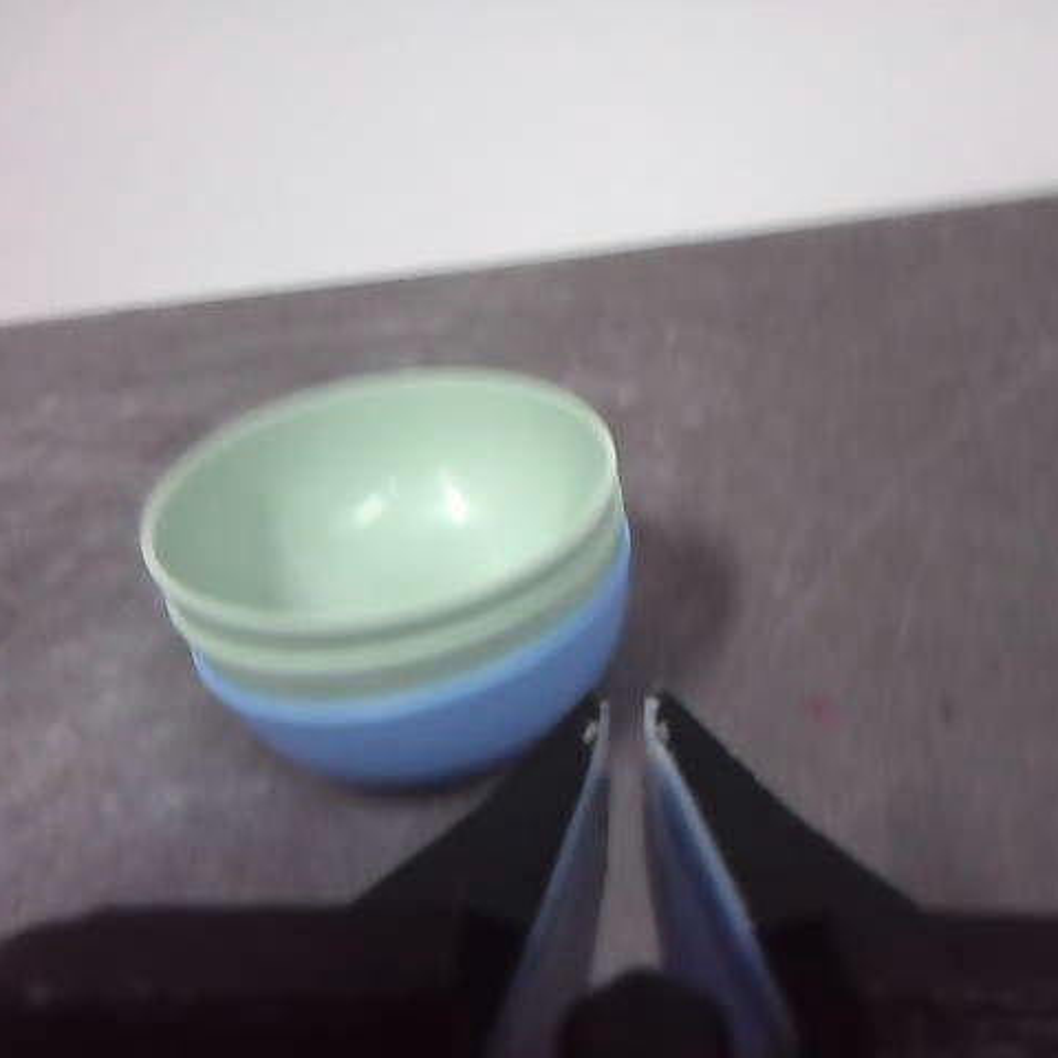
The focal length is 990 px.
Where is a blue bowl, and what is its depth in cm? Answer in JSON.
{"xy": [446, 728], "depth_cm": 26.5}
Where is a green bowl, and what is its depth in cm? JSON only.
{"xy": [369, 512], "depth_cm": 37.6}
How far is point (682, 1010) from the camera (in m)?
0.084
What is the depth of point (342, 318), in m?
0.723
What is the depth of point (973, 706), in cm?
29.7
